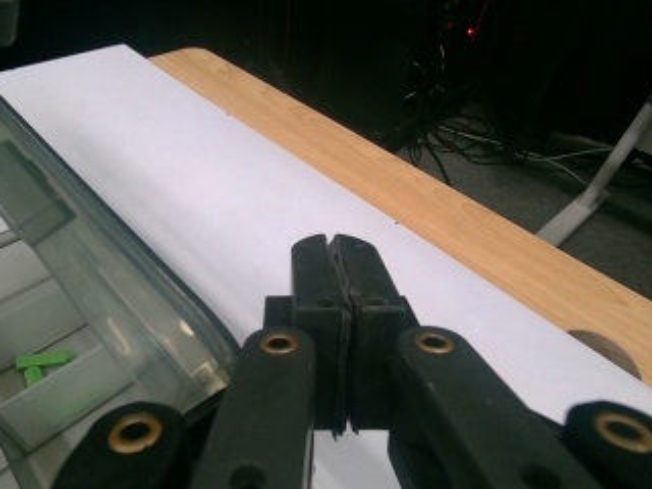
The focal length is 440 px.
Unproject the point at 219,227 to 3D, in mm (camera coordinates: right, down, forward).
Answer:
(-76, -12, 308)

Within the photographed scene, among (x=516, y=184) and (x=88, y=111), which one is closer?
(x=88, y=111)

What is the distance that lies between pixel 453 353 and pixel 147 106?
417 millimetres

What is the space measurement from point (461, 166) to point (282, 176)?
1.44 metres

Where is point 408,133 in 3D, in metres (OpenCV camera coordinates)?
(0.299, -0.407, 1.651)

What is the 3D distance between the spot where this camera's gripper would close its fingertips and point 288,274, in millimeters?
175

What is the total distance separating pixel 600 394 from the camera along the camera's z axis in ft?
0.84

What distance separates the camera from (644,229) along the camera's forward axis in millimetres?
1537

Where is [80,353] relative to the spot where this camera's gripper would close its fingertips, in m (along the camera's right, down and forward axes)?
(-0.130, 0.051, 0.112)

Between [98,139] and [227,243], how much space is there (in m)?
0.17

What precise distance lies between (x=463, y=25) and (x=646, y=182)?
0.91m

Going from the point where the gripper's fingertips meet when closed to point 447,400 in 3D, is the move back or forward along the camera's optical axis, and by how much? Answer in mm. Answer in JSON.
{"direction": "back", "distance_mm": 54}

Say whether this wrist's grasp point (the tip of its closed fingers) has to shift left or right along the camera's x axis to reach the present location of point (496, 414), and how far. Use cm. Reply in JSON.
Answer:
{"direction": "right", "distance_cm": 2.1}

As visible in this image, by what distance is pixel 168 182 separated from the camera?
335 millimetres

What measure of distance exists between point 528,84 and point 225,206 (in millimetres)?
1474

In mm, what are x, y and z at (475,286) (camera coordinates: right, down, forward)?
(98, 28, 299)

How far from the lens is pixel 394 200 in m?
0.39

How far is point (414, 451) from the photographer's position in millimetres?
69

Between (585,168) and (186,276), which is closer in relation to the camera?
(186,276)

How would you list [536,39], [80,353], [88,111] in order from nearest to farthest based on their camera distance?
[80,353] → [88,111] → [536,39]

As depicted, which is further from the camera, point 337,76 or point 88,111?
point 337,76

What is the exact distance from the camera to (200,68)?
0.52 metres

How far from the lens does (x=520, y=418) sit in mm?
56

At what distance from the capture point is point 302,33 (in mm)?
1384

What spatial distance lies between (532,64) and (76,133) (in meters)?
1.50

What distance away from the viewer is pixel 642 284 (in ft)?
4.43

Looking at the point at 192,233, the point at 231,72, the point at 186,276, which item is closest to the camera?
the point at 186,276
